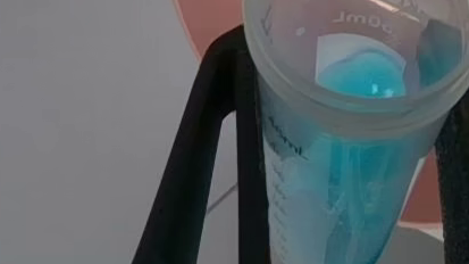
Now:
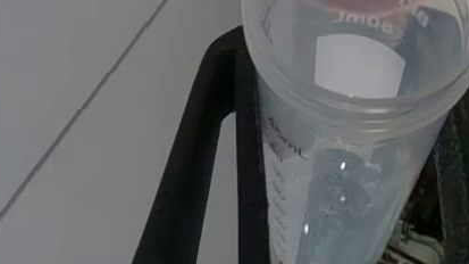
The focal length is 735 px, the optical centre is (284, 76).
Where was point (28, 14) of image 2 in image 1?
[71, 198]
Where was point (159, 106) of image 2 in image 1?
out of view
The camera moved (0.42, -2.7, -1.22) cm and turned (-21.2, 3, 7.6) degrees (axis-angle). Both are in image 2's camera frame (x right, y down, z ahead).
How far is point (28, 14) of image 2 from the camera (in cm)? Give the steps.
Same point in image 1: (71, 198)
Lens distortion: small
Without the rotation = (71, 198) rotated by (21.2, -3, -7.6) degrees = (28, -46)
Shift in y = -46 - 14 = -60 px
Pixels from centre = -46 - 76 = -122 px
Depth = (focal length * move down - pixels from centre * move ahead) / shift = (735 * (-2.7) - (-122) * (-1.22)) / (-60) = (-1984.5 - 148.84) / (-60) = -2133.34 / (-60) = 35.6 cm
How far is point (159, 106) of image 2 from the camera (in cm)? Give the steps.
Same point in image 1: out of view, so can't triangulate
Depth by eye: about 48.2 cm
